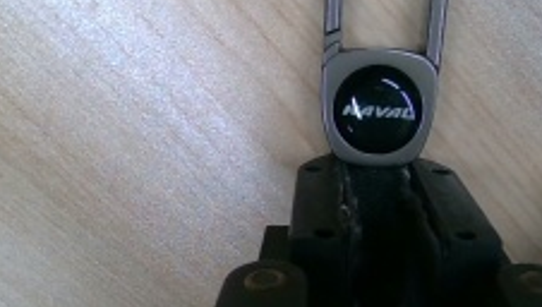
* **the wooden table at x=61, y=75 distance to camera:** 11 cm
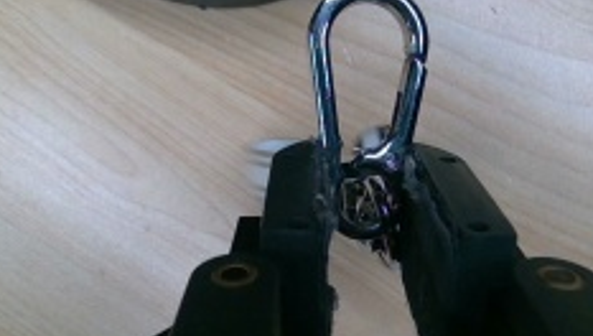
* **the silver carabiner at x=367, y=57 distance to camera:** 21 cm
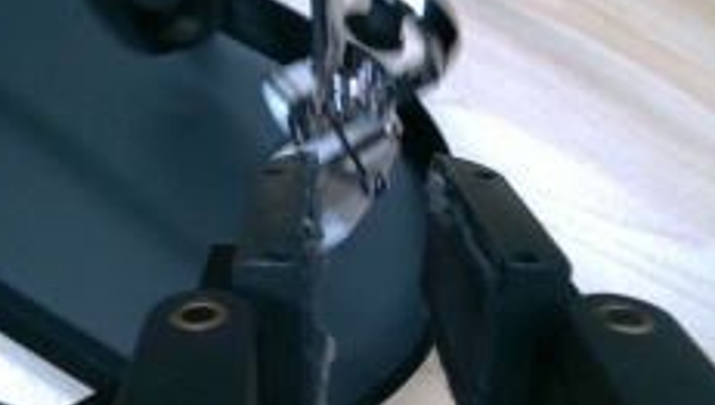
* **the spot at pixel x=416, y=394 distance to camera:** 26 cm
